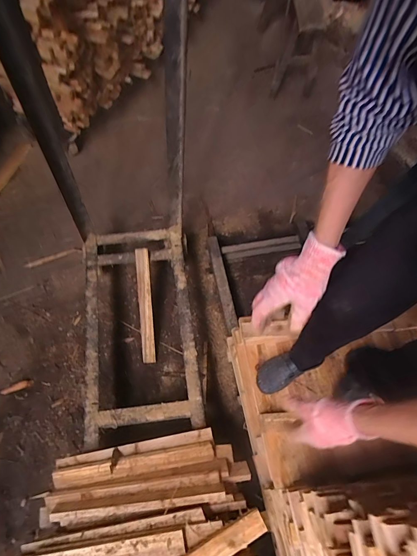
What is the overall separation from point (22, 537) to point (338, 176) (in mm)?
1466

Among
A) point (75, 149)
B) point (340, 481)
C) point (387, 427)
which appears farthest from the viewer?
point (75, 149)

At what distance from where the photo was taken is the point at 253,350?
1.074 metres

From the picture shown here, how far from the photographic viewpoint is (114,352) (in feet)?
4.434

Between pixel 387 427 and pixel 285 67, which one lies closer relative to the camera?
pixel 387 427

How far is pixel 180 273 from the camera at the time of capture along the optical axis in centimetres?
131.4

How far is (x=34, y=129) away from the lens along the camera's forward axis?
93.2 cm

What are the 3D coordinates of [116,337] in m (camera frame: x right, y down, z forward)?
(-0.410, 0.270, 1.388)

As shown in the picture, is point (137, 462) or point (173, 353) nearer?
point (137, 462)

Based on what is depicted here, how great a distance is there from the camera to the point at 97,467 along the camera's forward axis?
932mm

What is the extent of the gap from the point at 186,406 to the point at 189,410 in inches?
0.65

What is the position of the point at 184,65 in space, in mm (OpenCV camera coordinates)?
(-63, -525, 809)

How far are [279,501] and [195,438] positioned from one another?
287mm

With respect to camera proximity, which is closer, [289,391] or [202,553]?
[202,553]

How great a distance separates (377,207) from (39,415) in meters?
1.345

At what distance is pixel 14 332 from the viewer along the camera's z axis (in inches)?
53.92

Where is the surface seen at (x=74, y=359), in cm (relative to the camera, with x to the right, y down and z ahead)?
(-57.8, 35.5, 132.8)

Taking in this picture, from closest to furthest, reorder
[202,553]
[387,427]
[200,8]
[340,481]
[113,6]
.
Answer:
[387,427] → [202,553] → [340,481] → [113,6] → [200,8]

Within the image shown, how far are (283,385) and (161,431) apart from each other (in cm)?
42.9

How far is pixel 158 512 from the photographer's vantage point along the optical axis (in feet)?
2.764

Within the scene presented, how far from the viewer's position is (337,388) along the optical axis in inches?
37.14

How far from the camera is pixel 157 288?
150.6cm

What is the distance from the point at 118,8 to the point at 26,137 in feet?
2.920
